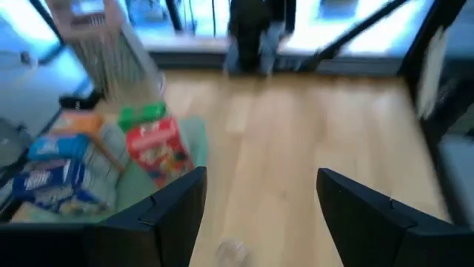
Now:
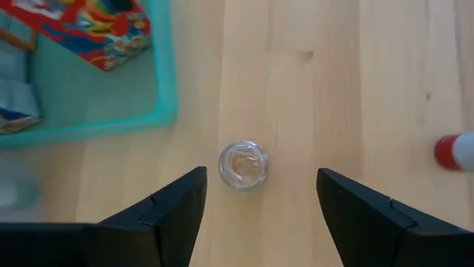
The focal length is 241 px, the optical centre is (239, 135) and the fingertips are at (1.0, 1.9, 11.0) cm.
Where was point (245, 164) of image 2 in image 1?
[232, 257]
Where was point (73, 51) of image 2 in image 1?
[151, 179]
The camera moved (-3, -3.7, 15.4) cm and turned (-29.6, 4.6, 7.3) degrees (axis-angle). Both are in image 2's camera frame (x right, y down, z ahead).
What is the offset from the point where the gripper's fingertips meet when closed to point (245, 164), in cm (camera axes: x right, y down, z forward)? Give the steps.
In image 1: (232, 257)
Lens distortion: small
With the camera's turn undone = (232, 257) rotated by (29.6, -4.6, -7.3) degrees = (220, 125)
Parallax in y = 125 - 164 = -39 px
Pixels from centre = 125 - 135 = -10 px
Depth = (focal length * move down - pixels from centre * move ahead) / parallax = (241 * (-3.7) - (-10) * 15.4) / (-39) = (-891.7 - (-154)) / (-39) = -737.7 / (-39) = 18.9 cm
Right of the camera = (x - centre x) * depth / focal length = (245 - 239) * 18.9 / 241 = 0.5 cm
Down from the camera = (y - centre y) * depth / focal length = (164 - 135) * 18.9 / 241 = 2.3 cm
Offset = (right, down, depth) - fingertips = (0.5, 2.3, 18.9) - (1.0, 1.9, 11.0) = (-0.5, 0.4, 7.9) cm
Would closing now pinch that exact spot? no
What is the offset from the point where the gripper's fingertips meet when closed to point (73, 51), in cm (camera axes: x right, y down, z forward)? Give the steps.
In image 1: (151, 179)
Lens distortion: small
With the camera's turn undone = (151, 179) rotated by (29.6, -4.6, -7.3) degrees = (123, 64)
Parallax in x = 123 - 73 = 50 px
Pixels from centre = 123 - 239 = -116 px
Depth = (focal length * move right - pixels from centre * move ahead) / parallax = (241 * (-3) - (-116) * 15.4) / 50 = (-723 - (-1786.4)) / 50 = 1063.4 / 50 = 21.3 cm
Right of the camera ~ -14.8 cm
Down from the camera ~ -7.6 cm
Offset = (right, down, depth) - fingertips = (-14.8, -7.6, 21.3) - (1.0, 1.9, 11.0) = (-15.8, -9.5, 10.3) cm
Would closing now pinch that exact spot? no
